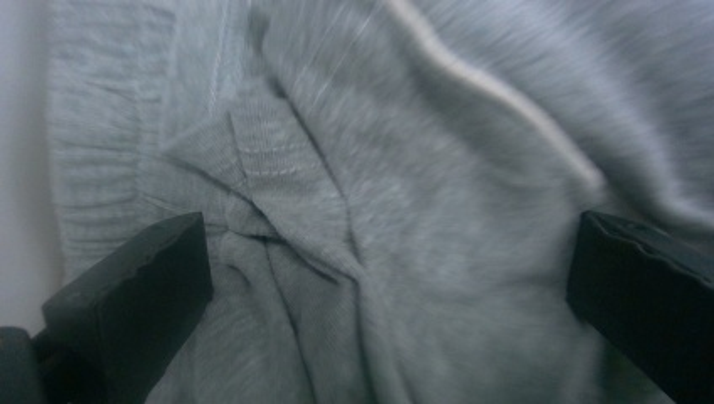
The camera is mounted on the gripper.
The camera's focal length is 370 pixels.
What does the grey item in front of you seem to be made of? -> It seems to be made of soft knitted fabric.
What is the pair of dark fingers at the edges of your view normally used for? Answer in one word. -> Gripping
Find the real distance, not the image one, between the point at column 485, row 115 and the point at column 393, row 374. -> 6.9 cm
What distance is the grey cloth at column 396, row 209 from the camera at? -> 9.5 cm
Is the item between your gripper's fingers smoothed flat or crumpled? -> Crumpled
